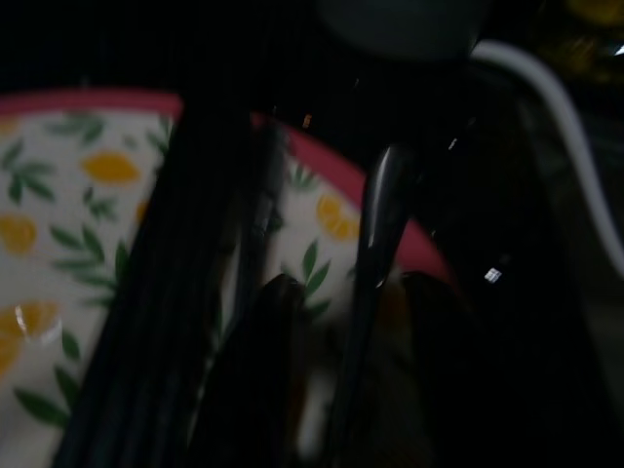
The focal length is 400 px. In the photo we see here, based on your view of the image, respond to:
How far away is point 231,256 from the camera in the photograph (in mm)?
113

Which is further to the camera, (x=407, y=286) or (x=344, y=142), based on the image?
(x=344, y=142)

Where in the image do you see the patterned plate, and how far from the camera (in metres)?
(58, 196), 0.130 metres

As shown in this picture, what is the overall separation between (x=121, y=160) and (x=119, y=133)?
0.01 meters

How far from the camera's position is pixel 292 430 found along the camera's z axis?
90 mm

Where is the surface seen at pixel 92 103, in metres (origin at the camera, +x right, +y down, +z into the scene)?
(-0.083, -0.048, 0.147)

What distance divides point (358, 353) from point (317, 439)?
0.86 inches

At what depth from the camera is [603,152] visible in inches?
10.30

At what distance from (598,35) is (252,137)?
0.26m

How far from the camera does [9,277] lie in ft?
0.37

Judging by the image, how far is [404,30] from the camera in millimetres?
207

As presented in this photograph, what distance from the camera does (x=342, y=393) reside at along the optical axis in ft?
0.31

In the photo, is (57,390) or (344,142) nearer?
(57,390)

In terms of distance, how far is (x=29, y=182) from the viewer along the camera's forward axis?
13.0cm

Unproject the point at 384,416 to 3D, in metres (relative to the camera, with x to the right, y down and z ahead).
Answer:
(0.017, 0.044, 0.093)

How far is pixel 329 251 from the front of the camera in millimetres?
121

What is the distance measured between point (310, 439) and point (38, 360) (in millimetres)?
74

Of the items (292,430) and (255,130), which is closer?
(292,430)
